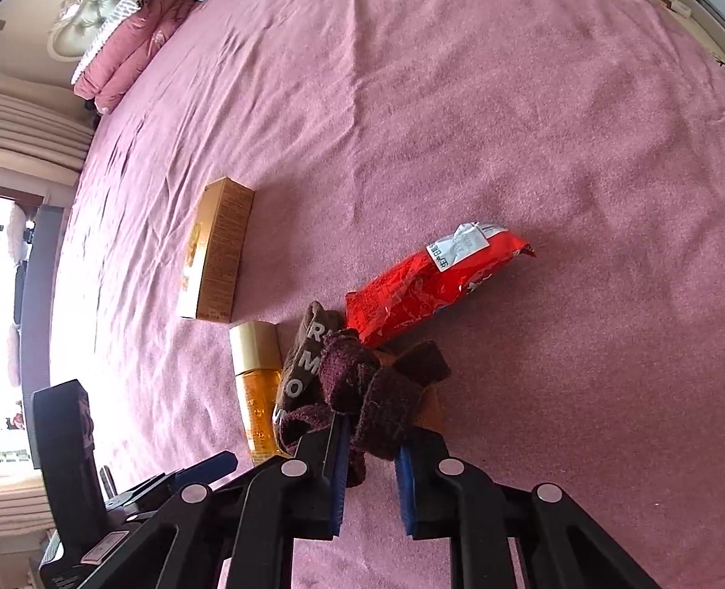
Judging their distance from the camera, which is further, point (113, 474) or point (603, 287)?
point (113, 474)

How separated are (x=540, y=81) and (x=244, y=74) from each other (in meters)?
0.36

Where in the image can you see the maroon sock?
[370, 408]

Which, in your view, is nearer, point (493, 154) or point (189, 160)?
point (493, 154)

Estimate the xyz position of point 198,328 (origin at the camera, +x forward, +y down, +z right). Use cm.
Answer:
(29.1, 3.0, -16.2)

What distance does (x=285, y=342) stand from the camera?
0.23m

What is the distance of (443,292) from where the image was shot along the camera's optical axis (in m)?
0.15

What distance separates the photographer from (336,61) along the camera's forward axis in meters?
0.26

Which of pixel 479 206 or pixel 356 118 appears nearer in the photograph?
pixel 479 206

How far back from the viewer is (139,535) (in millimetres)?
43

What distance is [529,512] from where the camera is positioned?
56mm

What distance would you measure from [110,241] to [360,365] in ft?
2.19

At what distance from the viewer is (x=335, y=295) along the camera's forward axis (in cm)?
21.6

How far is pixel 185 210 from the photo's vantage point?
1.139ft

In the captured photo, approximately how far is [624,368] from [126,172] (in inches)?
33.31

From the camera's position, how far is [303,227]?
24.0 centimetres

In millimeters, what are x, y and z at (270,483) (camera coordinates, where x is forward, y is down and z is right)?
(66, 44, -22)

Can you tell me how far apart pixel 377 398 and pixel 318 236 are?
15.5 cm
